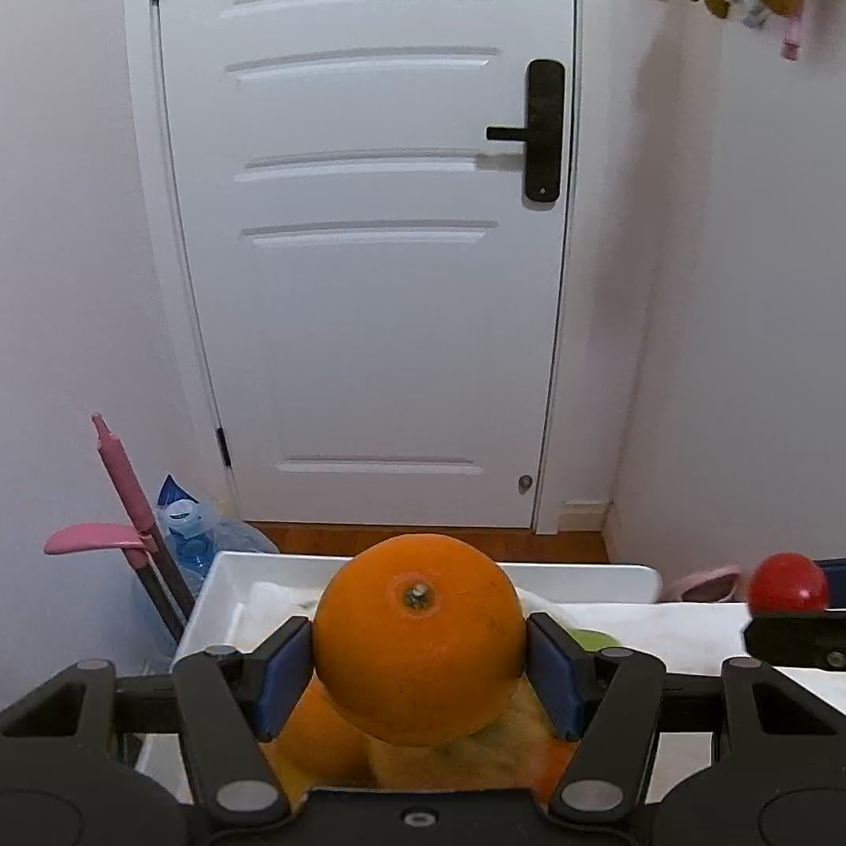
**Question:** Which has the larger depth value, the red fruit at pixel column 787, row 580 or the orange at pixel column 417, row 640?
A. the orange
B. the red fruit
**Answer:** B.

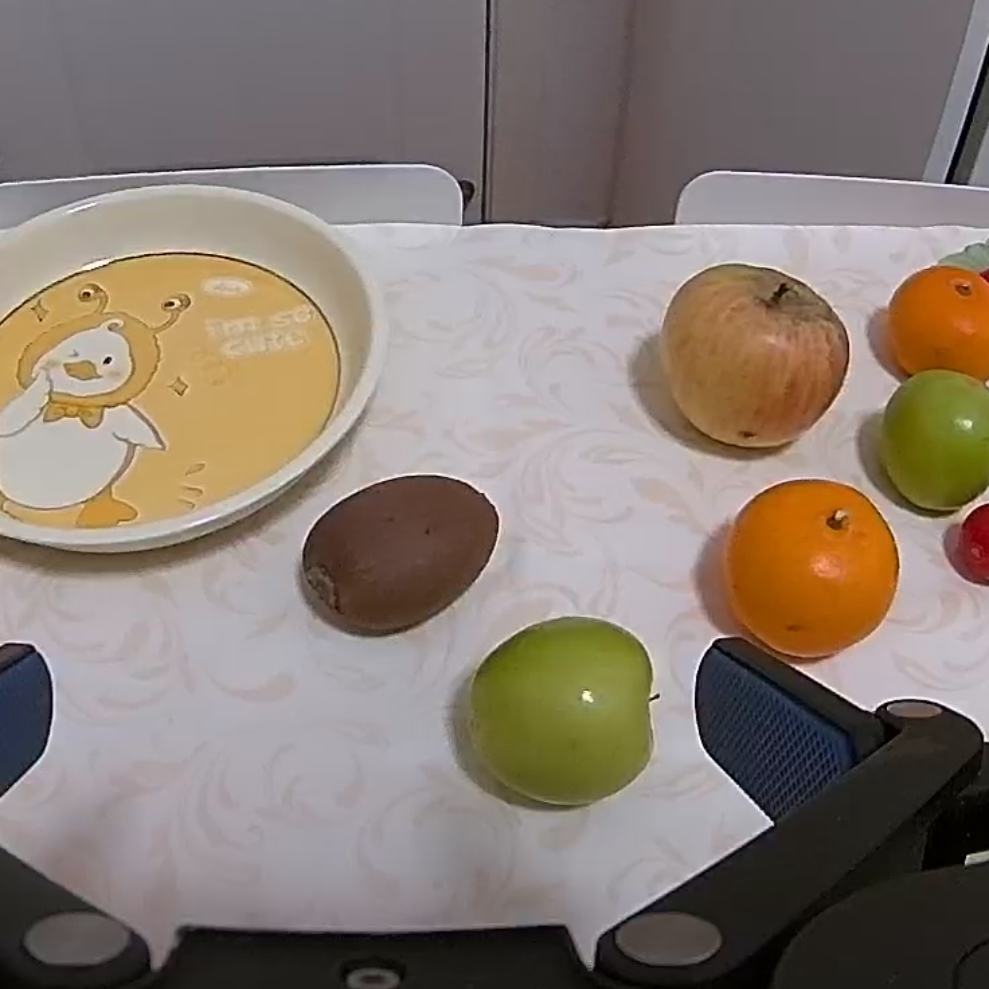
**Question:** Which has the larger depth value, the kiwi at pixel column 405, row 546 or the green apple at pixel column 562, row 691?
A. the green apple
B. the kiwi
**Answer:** B.

